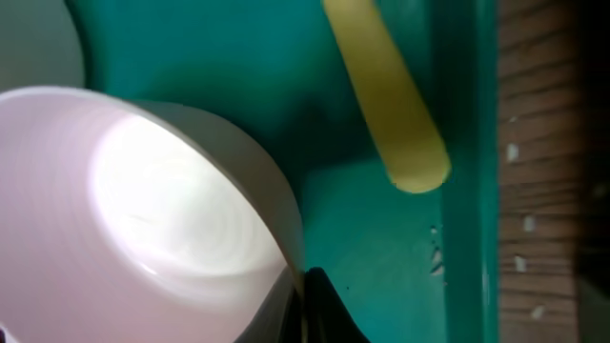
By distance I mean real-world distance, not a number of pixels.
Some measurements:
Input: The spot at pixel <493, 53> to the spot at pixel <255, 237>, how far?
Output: 4.2 inches
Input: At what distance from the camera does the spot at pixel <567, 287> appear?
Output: 4.7 inches
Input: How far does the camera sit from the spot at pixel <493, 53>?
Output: 3.8 inches
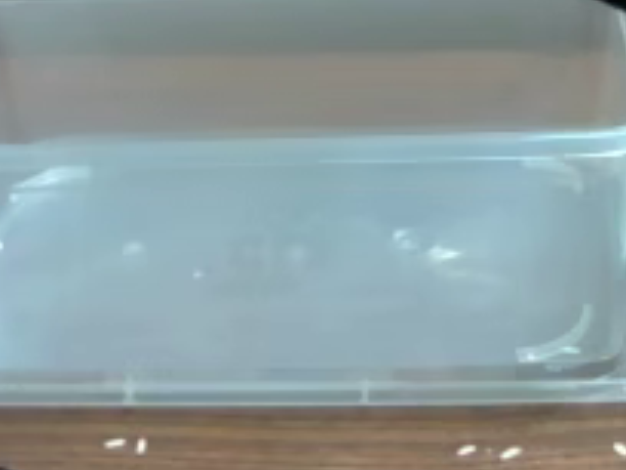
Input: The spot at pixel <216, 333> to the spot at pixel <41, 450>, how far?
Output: 2.7 inches
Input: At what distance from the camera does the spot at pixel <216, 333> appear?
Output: 14.5 inches
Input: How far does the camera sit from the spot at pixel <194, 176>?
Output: 12.9 inches
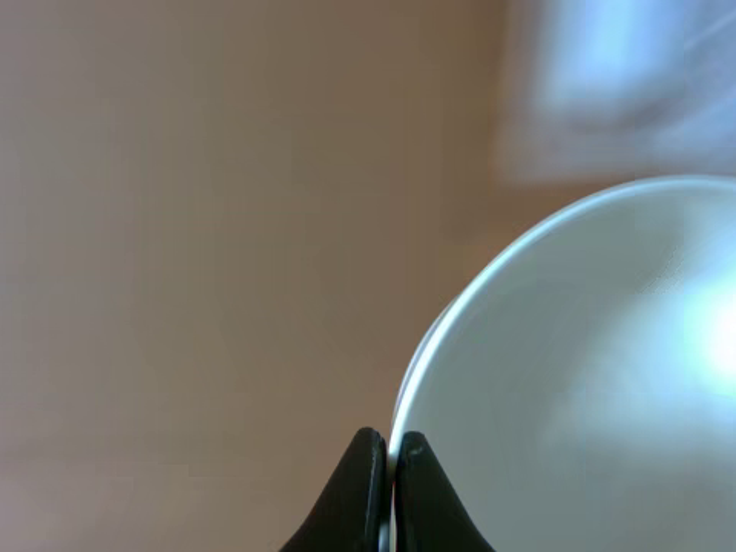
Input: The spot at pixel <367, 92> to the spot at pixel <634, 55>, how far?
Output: 5.8 inches
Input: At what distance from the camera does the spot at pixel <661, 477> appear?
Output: 4.6 inches
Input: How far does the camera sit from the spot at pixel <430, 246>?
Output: 10.7 inches
